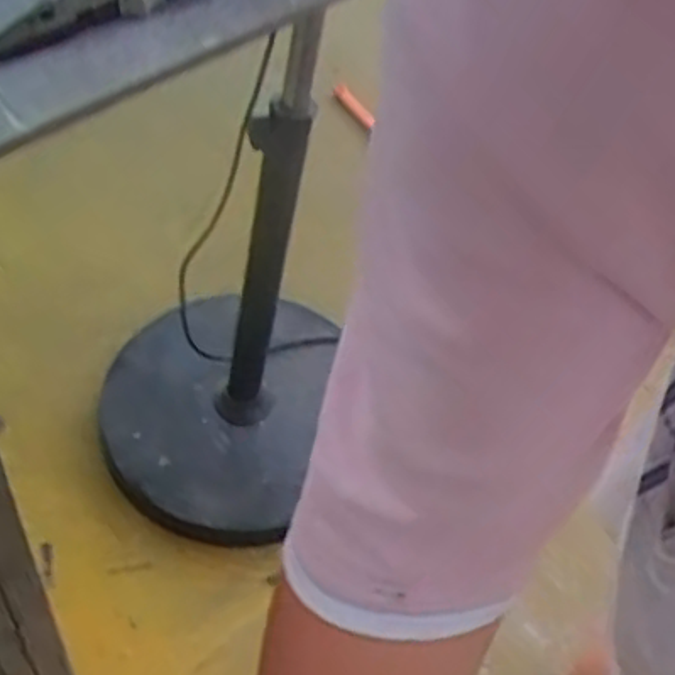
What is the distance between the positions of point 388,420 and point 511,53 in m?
0.161

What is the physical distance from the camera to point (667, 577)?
0.641 m

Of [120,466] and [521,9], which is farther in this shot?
[120,466]

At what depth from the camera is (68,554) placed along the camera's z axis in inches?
52.27

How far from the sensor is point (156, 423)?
142.4 centimetres

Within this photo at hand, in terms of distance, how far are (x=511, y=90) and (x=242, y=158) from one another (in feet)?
2.990

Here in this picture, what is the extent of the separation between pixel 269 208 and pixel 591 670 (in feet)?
2.076

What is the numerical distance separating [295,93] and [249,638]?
74.6 centimetres

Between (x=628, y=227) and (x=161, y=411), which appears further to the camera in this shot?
(x=161, y=411)

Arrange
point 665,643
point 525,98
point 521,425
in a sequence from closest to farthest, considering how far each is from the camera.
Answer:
1. point 525,98
2. point 521,425
3. point 665,643

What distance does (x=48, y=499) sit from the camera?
135.1 cm

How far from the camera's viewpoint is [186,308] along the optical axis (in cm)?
148.6

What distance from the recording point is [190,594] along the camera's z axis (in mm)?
1361

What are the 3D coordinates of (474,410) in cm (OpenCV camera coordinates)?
(4.6, 2.4, 32.7)

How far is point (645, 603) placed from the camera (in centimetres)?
66.6

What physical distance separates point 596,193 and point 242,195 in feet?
3.092

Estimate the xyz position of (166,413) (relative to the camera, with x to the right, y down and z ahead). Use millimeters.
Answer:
(-252, 112, 1436)

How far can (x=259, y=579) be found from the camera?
4.546ft

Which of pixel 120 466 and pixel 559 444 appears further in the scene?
pixel 120 466

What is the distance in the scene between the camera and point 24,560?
75.2 cm

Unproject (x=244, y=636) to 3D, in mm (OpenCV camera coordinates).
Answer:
(-126, 405, 1334)

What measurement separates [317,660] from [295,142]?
693 millimetres

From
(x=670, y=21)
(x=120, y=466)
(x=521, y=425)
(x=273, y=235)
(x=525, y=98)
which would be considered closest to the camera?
(x=670, y=21)
